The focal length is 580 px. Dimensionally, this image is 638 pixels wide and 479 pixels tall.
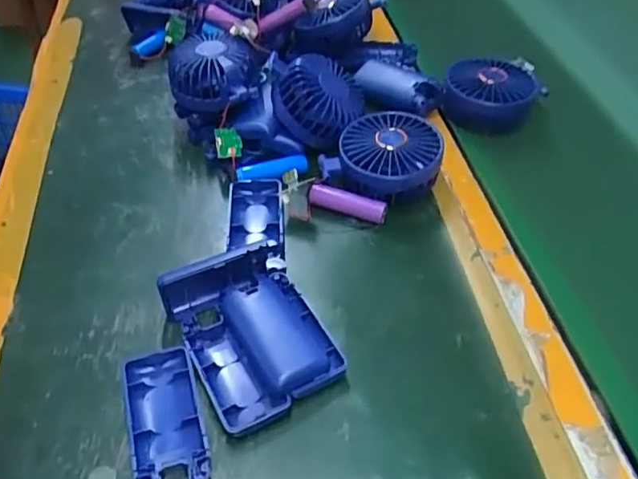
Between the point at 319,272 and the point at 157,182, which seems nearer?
the point at 319,272

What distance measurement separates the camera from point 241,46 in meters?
0.550

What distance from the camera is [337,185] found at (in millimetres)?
494

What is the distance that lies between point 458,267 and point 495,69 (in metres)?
0.246

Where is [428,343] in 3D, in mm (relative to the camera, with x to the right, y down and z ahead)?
(76, 73, 411)

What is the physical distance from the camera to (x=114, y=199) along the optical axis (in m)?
0.514

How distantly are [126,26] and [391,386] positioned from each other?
1.896 ft

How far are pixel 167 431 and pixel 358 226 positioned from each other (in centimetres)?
22.5

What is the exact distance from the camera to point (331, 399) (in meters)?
0.382

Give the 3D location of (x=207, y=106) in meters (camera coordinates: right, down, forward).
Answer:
(-0.108, -0.129, 0.549)

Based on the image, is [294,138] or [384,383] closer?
[384,383]

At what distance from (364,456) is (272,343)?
89 mm

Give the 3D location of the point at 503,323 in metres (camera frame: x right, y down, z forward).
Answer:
(0.129, 0.059, 0.417)

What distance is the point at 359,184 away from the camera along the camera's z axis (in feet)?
1.604

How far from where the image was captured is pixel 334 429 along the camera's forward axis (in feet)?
1.207

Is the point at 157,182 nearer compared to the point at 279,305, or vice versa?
the point at 279,305

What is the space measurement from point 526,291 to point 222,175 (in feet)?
0.921

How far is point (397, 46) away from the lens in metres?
0.655

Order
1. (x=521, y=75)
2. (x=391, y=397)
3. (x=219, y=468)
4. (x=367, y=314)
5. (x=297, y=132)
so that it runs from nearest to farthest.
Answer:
1. (x=219, y=468)
2. (x=391, y=397)
3. (x=367, y=314)
4. (x=297, y=132)
5. (x=521, y=75)

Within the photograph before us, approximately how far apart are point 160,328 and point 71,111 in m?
0.333

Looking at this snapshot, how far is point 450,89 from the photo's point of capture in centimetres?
57.1

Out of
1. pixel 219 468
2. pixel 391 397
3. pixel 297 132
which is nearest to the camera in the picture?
pixel 219 468

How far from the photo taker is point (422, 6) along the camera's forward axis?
94.0cm
